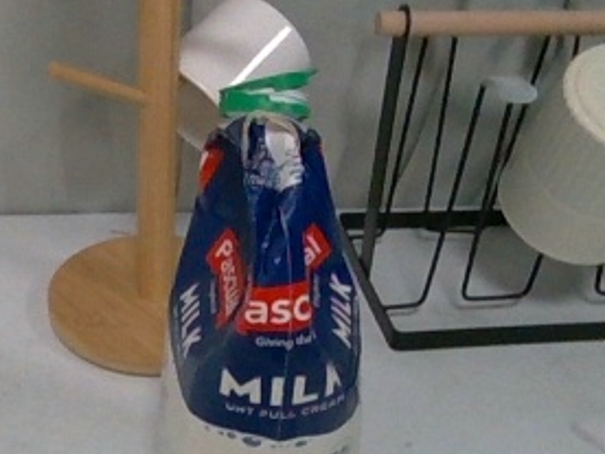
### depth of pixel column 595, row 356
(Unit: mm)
It's roughly 540 millimeters from the lens.

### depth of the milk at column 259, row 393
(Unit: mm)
It's roughly 281 millimeters from the lens.

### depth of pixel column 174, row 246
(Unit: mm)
It's roughly 546 millimeters from the lens.

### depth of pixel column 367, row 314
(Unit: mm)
It's roughly 544 millimeters from the lens.

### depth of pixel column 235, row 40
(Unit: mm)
It's roughly 462 millimeters from the lens.

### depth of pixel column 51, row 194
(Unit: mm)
It's roughly 587 millimeters from the lens.

